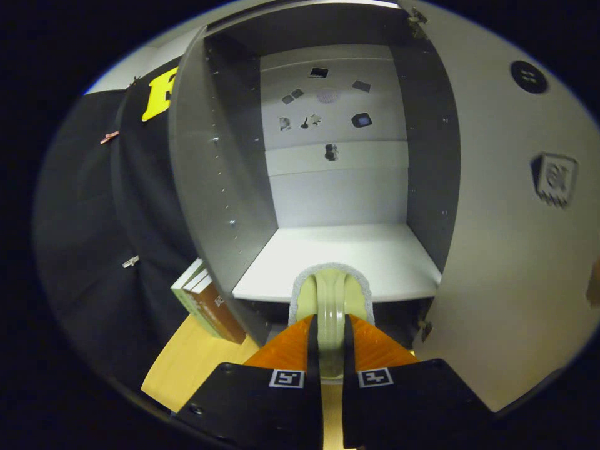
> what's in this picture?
A fisheye view of a gripper with orange fingers holding a pale green and grey object in front of an open grey cabinet with a white shelf, with books and a black curtain to the left.
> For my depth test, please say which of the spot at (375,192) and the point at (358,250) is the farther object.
spot at (375,192)
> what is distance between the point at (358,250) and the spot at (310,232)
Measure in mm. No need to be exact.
158
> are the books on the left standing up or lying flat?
The books are standing upright, leaning slightly.
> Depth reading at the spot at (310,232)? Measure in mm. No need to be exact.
522
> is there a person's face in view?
No, there's no face in view.
